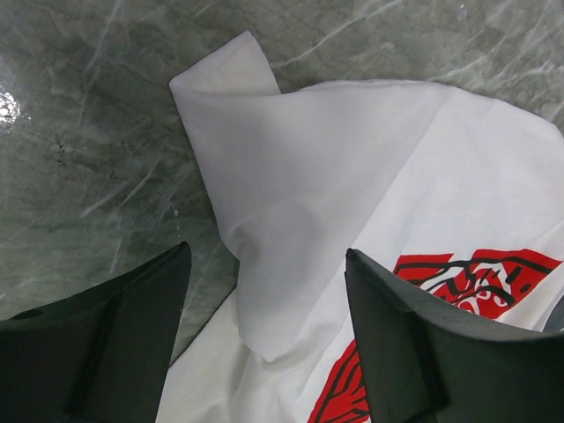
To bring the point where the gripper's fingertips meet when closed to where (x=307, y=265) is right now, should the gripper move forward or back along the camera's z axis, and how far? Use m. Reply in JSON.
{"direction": "forward", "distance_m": 0.041}

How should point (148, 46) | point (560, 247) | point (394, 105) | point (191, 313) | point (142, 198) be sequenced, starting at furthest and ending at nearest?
point (560, 247) → point (191, 313) → point (394, 105) → point (142, 198) → point (148, 46)

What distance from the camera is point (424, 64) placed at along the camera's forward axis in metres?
0.185

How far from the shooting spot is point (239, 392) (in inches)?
9.15

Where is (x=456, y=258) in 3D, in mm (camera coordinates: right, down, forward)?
(148, 38, 288)

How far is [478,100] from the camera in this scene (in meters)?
0.209

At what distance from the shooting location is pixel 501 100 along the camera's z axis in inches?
8.56

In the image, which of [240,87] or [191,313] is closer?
[240,87]

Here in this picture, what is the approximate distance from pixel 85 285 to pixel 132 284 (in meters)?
0.083

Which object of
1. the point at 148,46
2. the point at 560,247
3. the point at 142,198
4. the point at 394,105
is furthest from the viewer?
the point at 560,247

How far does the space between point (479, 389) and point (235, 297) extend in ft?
0.550

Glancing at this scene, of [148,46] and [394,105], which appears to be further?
[394,105]

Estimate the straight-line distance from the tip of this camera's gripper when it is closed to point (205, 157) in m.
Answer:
0.051

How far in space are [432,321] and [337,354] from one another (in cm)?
24.6

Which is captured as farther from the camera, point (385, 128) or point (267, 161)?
point (385, 128)

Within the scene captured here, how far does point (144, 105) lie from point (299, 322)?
0.147 metres

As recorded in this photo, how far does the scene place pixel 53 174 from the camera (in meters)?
0.133

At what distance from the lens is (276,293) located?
0.191m

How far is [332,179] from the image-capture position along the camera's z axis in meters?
0.178

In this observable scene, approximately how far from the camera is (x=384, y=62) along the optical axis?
174mm

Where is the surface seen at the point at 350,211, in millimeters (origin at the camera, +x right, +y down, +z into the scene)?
(39, -1, 193)

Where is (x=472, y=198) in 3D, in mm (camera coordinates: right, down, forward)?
(146, -11, 261)

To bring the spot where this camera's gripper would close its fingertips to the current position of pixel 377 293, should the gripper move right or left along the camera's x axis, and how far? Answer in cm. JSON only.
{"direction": "right", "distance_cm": 3.4}

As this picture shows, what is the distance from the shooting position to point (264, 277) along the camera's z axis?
7.27 inches

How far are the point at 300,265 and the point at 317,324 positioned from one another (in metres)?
0.065

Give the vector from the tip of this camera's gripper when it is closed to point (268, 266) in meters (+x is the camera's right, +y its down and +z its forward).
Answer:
(-0.001, 0.010, 0.033)

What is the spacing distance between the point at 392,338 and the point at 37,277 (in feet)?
0.491
